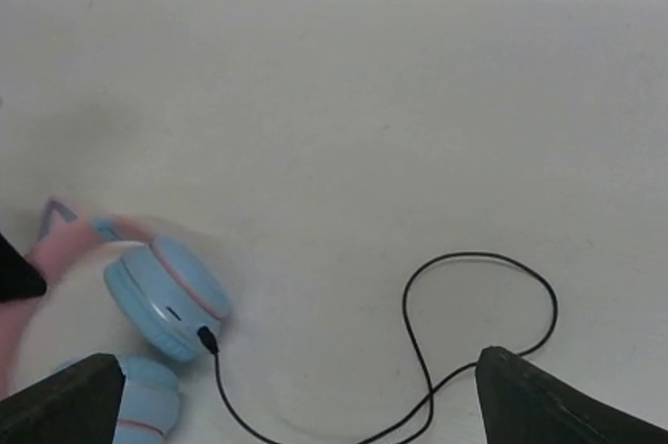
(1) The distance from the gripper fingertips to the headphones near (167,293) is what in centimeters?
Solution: 25.7 centimeters
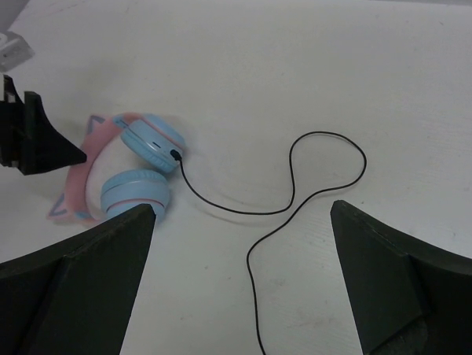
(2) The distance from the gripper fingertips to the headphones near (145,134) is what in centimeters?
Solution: 26.9 centimeters
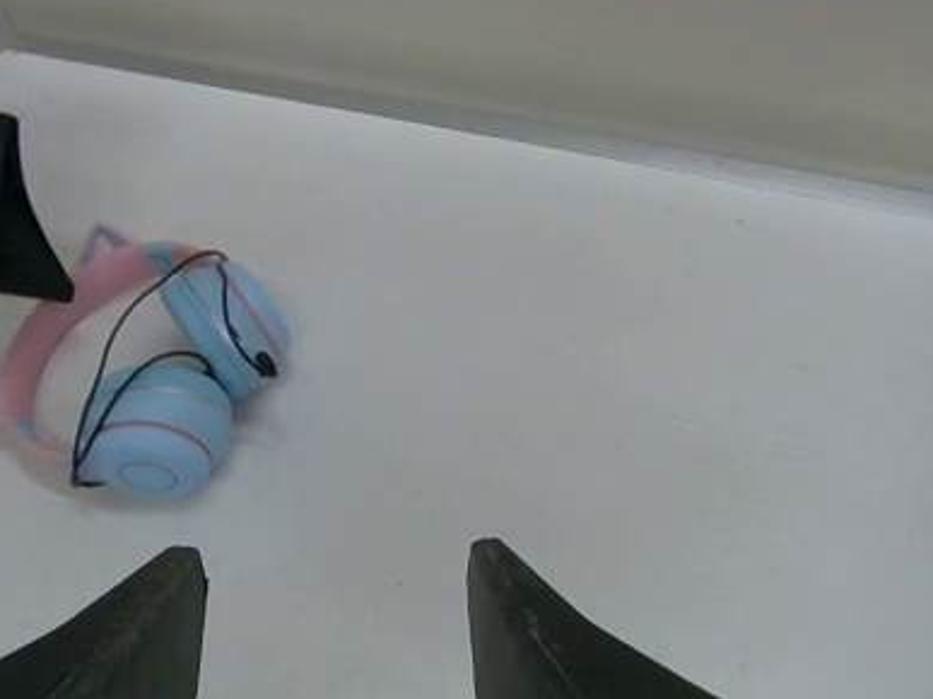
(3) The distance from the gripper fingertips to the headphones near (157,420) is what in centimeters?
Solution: 39.2 centimeters
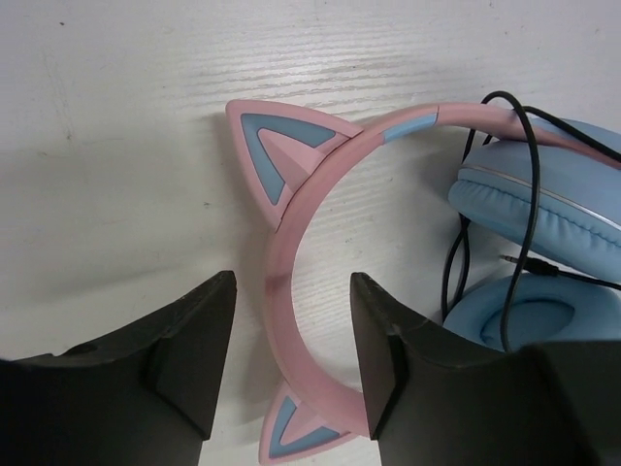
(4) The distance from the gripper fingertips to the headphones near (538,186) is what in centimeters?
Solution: 10.1 centimeters
